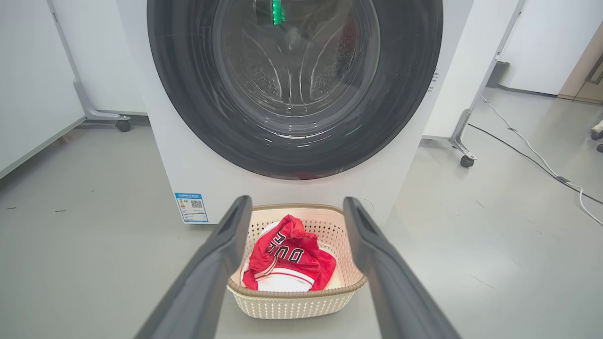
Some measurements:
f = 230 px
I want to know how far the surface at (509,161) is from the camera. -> ~1182 millimeters
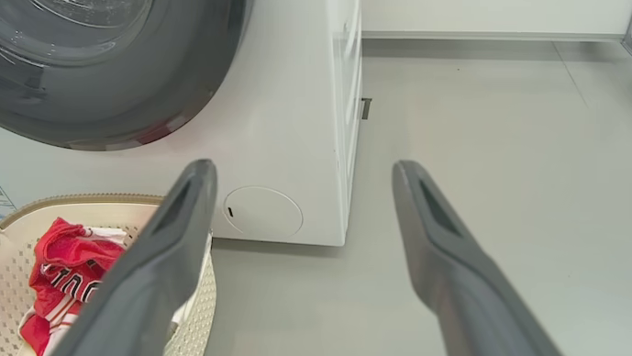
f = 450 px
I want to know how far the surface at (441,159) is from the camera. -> ~811 millimeters
